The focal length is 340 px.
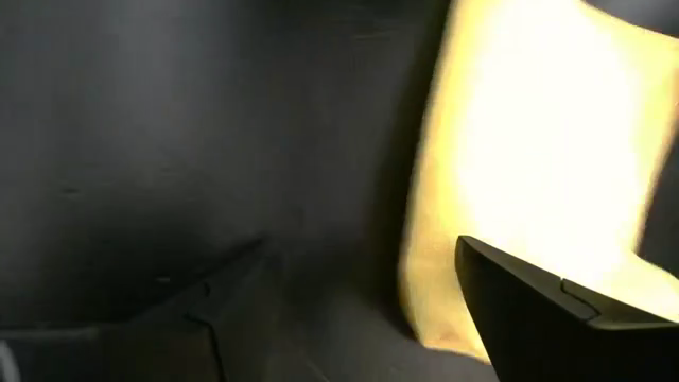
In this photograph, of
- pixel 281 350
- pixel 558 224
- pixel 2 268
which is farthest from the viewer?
pixel 558 224

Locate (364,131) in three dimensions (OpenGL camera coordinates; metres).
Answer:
(0.009, 0.026, -0.140)

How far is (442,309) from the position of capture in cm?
12.7

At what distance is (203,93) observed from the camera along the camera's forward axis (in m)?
0.112

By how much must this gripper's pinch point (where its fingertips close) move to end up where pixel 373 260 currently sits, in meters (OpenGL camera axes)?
(0.002, -0.007, -0.025)

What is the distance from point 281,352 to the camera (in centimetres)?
11.4

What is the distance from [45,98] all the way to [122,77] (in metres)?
0.020

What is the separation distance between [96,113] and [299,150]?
0.204ft

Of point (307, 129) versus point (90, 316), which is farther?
point (307, 129)

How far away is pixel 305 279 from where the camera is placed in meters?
0.121

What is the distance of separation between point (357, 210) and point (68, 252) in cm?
9.0

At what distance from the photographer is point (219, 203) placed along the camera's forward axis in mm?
110

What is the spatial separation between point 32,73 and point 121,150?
28mm

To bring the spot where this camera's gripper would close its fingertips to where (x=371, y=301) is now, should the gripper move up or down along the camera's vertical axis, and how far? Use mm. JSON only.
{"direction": "down", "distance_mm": 22}

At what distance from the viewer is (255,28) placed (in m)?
0.123

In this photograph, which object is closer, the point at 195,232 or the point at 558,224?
the point at 195,232

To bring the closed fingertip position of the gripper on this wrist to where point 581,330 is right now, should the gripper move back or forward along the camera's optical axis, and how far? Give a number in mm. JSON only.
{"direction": "back", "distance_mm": 51}

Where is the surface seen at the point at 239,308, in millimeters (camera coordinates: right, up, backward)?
(-21, -23, -69)

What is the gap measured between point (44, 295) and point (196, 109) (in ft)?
0.214

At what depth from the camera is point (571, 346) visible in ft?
0.201

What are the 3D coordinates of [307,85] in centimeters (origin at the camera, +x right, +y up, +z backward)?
(-1.3, 4.2, -13.1)

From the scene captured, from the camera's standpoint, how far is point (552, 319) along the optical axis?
0.216 ft

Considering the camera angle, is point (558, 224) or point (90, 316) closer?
point (90, 316)

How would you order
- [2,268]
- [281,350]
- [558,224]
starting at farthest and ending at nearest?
1. [558,224]
2. [281,350]
3. [2,268]

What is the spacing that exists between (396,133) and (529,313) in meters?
0.091

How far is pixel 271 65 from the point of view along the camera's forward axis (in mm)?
125

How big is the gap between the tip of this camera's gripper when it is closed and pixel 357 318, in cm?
3.4
